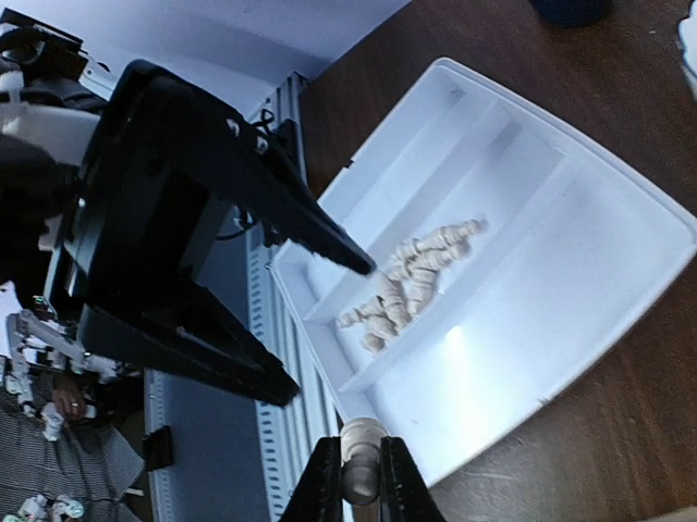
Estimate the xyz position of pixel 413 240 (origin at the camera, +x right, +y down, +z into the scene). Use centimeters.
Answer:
(5.1, -1.5, 31.3)

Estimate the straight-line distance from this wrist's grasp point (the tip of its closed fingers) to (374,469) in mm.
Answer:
7

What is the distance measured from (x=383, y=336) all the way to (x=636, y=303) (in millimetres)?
196

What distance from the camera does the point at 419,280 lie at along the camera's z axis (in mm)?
292

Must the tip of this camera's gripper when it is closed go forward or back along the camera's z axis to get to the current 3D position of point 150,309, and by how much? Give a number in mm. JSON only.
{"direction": "forward", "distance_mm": 25}

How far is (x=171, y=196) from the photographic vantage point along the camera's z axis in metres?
0.120

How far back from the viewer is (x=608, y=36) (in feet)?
0.755

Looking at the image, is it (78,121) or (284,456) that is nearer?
(78,121)

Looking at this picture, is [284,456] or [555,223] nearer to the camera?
[555,223]

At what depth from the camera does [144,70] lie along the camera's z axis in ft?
0.303

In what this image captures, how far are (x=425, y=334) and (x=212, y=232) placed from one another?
190 millimetres

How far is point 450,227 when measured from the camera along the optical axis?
287 millimetres

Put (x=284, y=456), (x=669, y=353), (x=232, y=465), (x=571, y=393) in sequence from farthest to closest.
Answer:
1. (x=232, y=465)
2. (x=284, y=456)
3. (x=571, y=393)
4. (x=669, y=353)

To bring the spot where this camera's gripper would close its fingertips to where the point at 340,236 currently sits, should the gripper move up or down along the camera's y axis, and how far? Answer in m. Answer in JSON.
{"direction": "up", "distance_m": 0.061}

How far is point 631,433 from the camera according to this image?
16.7 centimetres

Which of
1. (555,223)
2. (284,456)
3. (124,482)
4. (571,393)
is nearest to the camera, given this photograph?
(571,393)

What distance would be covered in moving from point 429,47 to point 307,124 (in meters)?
0.204

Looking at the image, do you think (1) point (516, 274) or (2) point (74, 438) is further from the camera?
(2) point (74, 438)

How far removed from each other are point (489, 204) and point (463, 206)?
0.92 inches

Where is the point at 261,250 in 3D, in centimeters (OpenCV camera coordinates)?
(-12.2, -1.0, 48.2)

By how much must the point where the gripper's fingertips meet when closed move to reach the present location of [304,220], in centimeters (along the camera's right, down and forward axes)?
(-1.5, -6.5, 0.9)

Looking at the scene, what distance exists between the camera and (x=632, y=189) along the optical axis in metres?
0.178

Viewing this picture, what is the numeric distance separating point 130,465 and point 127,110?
98.8 centimetres

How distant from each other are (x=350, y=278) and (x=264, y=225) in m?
0.204

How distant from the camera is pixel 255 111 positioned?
631 millimetres

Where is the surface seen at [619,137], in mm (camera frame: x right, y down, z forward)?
(198, -90, 217)

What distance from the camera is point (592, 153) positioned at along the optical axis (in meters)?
0.194
